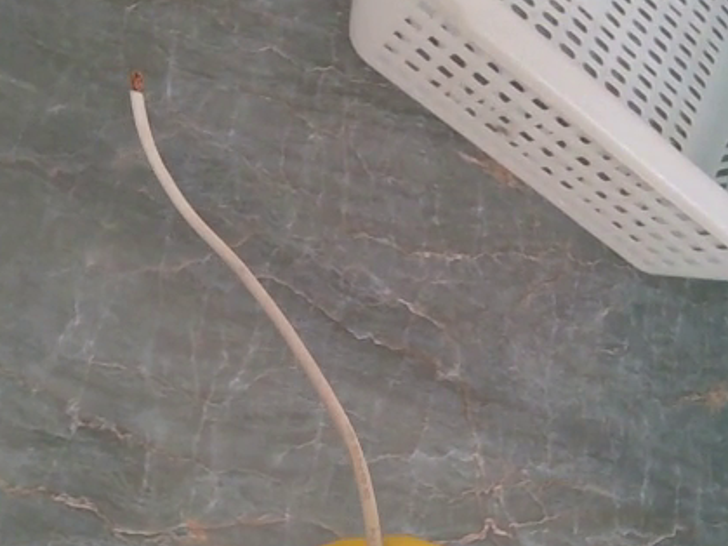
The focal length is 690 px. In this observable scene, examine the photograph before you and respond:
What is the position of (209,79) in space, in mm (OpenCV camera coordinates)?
(-63, -78, 283)

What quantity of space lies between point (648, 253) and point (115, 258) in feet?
0.752

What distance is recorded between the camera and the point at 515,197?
32.7 centimetres

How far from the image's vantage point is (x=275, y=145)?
287mm

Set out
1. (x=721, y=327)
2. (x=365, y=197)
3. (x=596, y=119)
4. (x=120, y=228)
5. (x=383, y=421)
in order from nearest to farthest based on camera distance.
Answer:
(x=596, y=119), (x=120, y=228), (x=383, y=421), (x=365, y=197), (x=721, y=327)

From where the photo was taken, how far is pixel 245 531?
0.810 ft

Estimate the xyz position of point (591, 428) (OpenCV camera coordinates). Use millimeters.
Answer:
(107, 73, 314)

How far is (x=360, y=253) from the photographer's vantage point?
29.0 centimetres

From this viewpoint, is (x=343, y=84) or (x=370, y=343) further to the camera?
(x=343, y=84)

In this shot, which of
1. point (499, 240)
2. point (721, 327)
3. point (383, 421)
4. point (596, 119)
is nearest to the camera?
point (596, 119)

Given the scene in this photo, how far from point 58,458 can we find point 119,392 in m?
0.030

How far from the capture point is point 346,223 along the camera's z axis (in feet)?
0.955

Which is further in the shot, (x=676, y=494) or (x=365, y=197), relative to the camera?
(x=676, y=494)

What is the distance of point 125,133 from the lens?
10.43 inches

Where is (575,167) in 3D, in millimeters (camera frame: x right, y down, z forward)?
(85, -42, 275)

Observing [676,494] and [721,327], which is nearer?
[676,494]

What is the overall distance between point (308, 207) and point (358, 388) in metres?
0.077

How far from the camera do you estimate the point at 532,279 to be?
32.1cm

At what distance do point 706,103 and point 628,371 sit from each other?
0.163m

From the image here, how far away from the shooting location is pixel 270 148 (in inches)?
11.25

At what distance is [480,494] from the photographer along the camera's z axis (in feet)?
0.938

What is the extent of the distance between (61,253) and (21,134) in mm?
46

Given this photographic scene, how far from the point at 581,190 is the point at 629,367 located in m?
0.097
